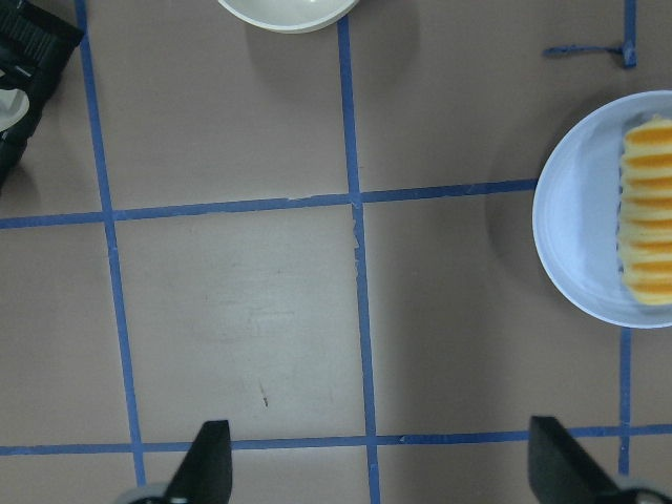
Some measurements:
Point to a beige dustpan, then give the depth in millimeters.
No beige dustpan in this image.

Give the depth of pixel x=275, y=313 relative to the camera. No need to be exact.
474 mm.

